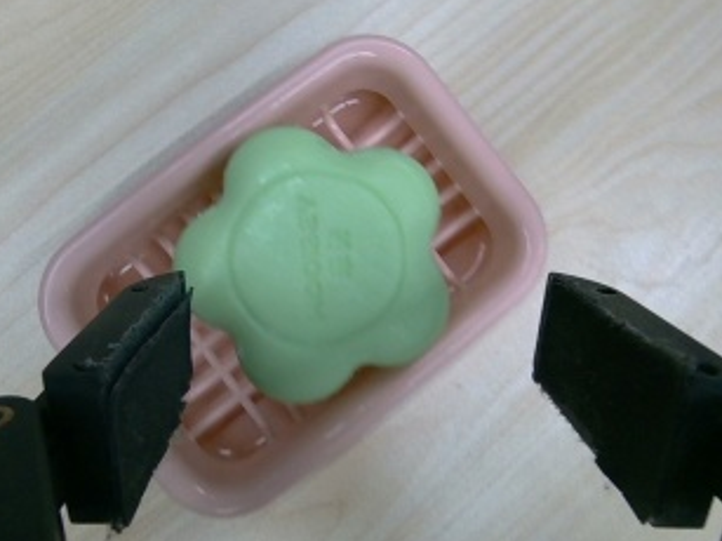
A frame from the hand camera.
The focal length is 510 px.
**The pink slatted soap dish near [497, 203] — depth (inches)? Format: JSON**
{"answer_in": 5.5}

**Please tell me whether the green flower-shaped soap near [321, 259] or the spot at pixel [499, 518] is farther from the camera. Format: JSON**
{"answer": "spot at pixel [499, 518]"}

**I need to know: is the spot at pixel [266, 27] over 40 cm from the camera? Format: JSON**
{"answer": false}

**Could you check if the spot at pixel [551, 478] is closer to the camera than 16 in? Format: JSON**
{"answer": true}

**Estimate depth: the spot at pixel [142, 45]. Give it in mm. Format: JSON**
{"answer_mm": 159}

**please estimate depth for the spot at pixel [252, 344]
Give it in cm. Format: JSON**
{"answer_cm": 11.2}

